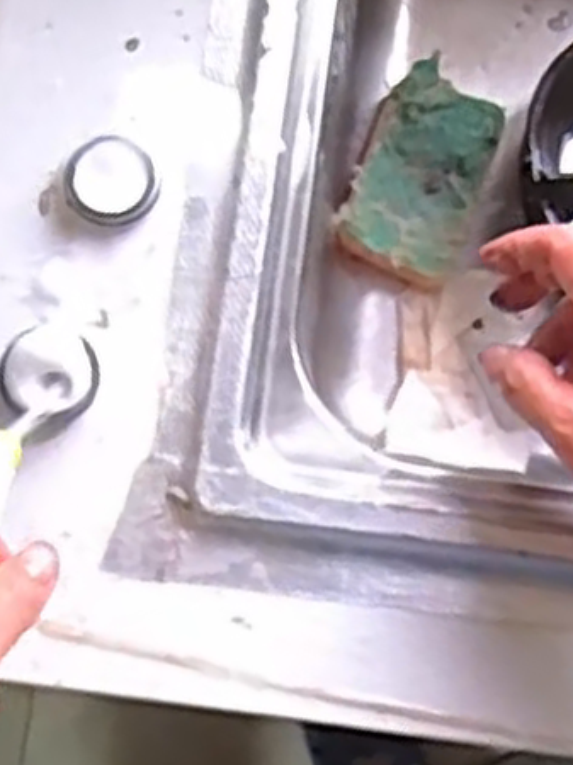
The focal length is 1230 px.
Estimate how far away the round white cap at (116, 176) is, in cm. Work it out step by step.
Opposite edges: (61, 182), (160, 182)
Physical span ≈ 4.3 cm
Span in the image = 160 - 61 = 99 px
Distance from the camera = focal length · physical span / span in the image = 1230 · 4.3 / 99 = 53.4 cm
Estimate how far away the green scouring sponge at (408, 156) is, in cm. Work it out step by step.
Opposite edges: (439, 58), (359, 261)
Physical span ≈ 12.6 cm
Span in the image = √((439 - 359)² + (261 - 58)²) = 218 px
Distance from the camera = focal length · physical span / span in the image = 1230 · 12.6 / 218 = 71.1 cm
